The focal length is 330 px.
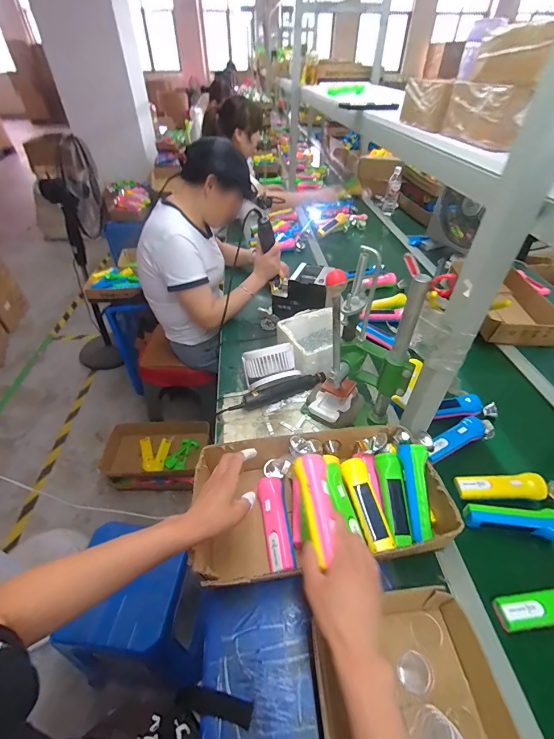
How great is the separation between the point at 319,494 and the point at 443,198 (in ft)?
4.746

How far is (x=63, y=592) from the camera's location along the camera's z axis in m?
0.373

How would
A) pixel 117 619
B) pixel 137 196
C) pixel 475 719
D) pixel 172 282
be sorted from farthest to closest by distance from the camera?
pixel 137 196, pixel 172 282, pixel 117 619, pixel 475 719

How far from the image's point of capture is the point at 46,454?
5.215 feet

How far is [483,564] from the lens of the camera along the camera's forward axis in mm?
595

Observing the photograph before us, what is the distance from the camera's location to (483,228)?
0.426 metres

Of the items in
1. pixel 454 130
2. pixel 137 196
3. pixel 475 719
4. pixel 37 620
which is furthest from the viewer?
pixel 137 196

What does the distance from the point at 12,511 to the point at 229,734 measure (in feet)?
4.697

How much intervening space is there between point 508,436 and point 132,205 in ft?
8.146

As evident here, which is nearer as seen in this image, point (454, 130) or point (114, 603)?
point (454, 130)

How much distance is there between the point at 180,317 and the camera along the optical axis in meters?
1.125

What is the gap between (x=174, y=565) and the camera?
2.682 feet

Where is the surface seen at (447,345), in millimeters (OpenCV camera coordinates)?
(272, -38, 528)

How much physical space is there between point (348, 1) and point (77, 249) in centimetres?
216.1

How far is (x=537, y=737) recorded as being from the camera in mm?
430

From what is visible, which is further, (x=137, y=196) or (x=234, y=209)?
(x=137, y=196)

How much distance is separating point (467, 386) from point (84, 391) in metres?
1.848

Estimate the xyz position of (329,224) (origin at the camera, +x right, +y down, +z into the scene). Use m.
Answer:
(0.256, -0.707, 1.614)

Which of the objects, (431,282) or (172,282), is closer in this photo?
(431,282)

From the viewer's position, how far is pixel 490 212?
41.2 cm

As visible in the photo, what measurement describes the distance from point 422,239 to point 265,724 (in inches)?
64.57

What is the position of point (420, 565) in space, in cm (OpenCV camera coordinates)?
(24.9, 34.2, 57.8)

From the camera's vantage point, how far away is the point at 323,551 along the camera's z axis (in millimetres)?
427
